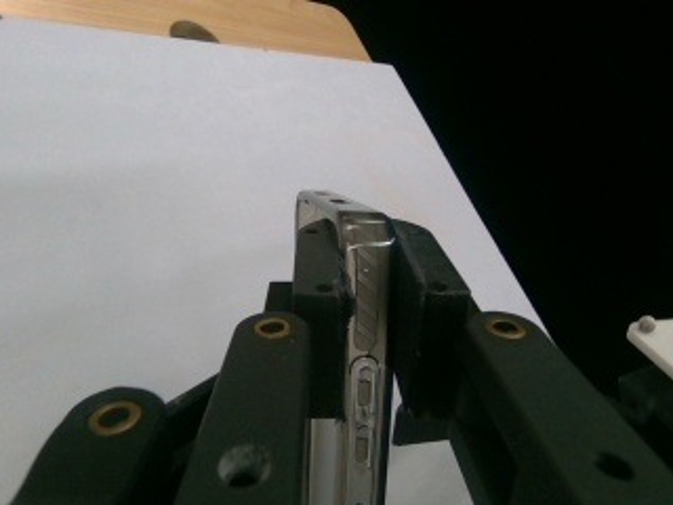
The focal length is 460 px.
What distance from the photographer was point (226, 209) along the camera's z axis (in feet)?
0.960

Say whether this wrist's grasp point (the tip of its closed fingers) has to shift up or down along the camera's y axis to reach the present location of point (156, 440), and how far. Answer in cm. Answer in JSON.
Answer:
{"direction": "down", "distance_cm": 2.1}

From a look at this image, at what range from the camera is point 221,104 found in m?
0.330

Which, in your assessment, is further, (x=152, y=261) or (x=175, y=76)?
(x=175, y=76)

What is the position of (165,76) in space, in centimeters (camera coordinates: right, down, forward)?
(-11.8, -12.1, 30.8)

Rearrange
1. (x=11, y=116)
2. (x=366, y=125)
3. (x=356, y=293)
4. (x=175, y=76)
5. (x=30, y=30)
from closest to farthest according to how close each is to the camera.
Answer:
(x=356, y=293) → (x=11, y=116) → (x=30, y=30) → (x=175, y=76) → (x=366, y=125)

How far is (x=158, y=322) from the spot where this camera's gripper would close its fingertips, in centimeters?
15.9

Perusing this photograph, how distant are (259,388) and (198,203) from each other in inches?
9.41

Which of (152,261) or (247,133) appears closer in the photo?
(152,261)

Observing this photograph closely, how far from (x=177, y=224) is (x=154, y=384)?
3.68 inches

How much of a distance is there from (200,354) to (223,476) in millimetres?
205

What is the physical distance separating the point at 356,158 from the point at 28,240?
0.270m

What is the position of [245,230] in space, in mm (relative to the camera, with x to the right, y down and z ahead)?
(-60, -14, 295)

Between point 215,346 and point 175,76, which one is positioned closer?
point 215,346

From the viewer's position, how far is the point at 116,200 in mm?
247

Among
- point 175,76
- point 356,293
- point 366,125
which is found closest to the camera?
point 356,293

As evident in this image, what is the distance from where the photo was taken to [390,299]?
0.307ft

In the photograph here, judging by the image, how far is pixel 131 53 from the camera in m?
0.298

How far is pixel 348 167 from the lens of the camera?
1.296 feet

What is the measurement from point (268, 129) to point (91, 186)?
0.149 metres

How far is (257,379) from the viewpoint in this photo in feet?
0.202

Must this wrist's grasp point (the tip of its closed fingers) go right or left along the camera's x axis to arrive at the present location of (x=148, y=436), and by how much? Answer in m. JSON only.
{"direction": "left", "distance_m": 0.027}

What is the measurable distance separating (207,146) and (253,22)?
20.0 cm

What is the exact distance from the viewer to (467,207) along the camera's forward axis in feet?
1.632

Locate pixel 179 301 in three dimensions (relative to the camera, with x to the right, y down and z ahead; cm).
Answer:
(-8.6, 2.7, 24.6)

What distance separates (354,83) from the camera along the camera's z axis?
0.463 metres

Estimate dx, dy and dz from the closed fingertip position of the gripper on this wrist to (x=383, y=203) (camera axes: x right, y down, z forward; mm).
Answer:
(37, -46, 295)
